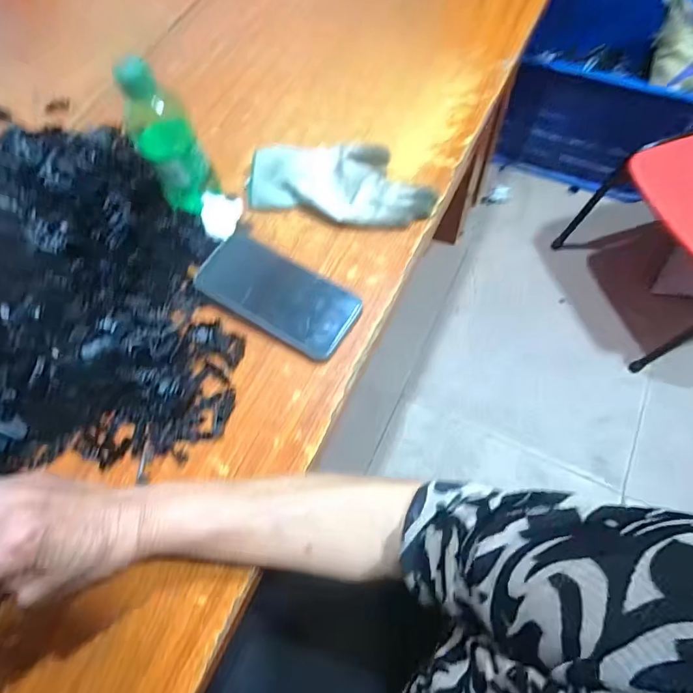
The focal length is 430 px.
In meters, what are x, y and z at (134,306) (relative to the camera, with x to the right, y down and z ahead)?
(-0.213, -0.040, 0.429)

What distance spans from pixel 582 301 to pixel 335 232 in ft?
2.940

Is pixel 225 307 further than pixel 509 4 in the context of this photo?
No

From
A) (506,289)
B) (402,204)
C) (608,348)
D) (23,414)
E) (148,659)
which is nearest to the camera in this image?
(148,659)

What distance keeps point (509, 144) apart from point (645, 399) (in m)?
0.791

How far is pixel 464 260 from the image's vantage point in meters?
1.193

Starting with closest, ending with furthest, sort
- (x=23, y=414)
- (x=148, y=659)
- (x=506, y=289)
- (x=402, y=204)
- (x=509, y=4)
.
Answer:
(x=148, y=659)
(x=23, y=414)
(x=402, y=204)
(x=509, y=4)
(x=506, y=289)

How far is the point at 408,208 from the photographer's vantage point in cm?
46.8

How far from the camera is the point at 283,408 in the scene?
39.6 cm

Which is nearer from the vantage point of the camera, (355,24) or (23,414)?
(23,414)

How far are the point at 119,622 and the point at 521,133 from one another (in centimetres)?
137.9

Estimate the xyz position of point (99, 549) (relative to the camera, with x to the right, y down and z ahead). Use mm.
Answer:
(-162, 133, 281)

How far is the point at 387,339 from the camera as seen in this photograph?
108.0 cm

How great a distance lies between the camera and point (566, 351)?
42.27 inches

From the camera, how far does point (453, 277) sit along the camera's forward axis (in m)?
1.159

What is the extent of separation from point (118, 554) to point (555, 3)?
168.1cm

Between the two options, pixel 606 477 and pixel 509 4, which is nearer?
pixel 509 4

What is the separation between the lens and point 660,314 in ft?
3.552

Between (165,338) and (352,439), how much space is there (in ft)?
2.015

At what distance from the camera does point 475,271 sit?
1.178 metres

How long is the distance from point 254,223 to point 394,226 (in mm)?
157

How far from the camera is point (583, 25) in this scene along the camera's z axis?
125.1 cm

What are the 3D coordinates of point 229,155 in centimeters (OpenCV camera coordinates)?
(-15.3, -25.0, 56.0)
